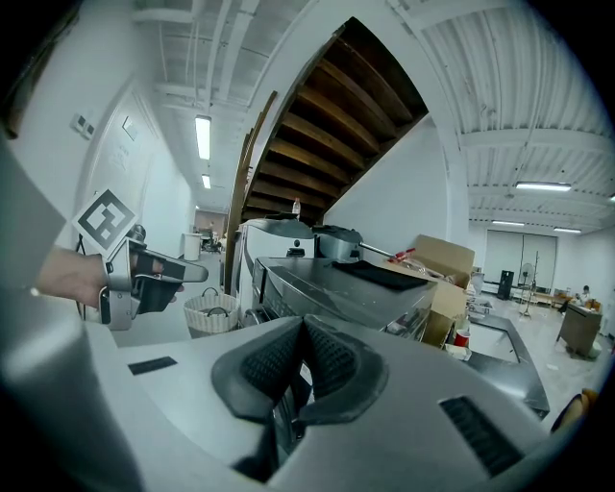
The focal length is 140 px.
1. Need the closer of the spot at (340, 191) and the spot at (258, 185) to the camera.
the spot at (258, 185)
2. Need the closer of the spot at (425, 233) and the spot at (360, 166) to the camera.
the spot at (425, 233)
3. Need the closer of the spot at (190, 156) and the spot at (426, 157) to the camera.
the spot at (426, 157)
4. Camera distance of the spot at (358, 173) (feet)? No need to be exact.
6 ft
